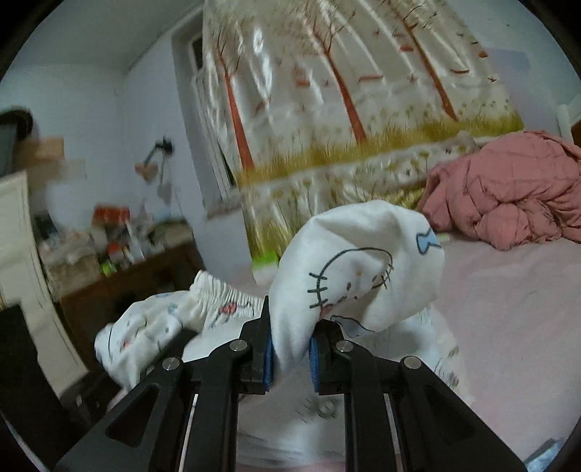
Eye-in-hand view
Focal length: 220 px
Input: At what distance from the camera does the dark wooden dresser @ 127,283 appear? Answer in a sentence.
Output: Relative to the camera, the dark wooden dresser @ 127,283 sits at a depth of 0.831 metres.
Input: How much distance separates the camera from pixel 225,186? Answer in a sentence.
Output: The range from the camera to pixel 225,186 is 1.336 metres.
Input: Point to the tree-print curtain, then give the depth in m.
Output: 327,109, 0.822 metres
